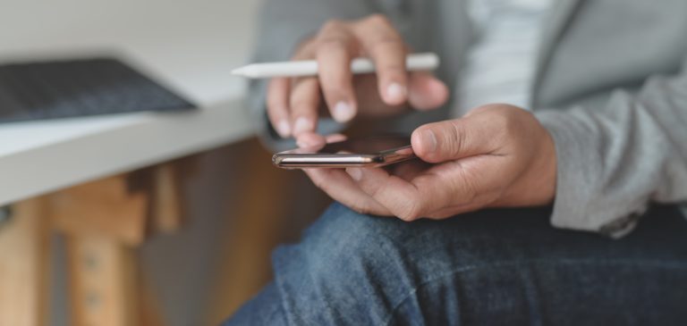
the smartphone at (349, 154) range from camera (millimeters)	714
lens-to-point at (475, 88) distance (millimeters)	1135
the white stylus pen at (312, 67) range from camera (millimeters)	936
camera-to-point at (492, 246) distance (millimeters)	833
lens-to-point at (395, 201) distance (millimeters)	764
estimated depth of the point at (222, 121) (millimeters)	1066
measured distance the smartphone at (349, 154) to the white stylus pen at (312, 67) (millimeters)	235
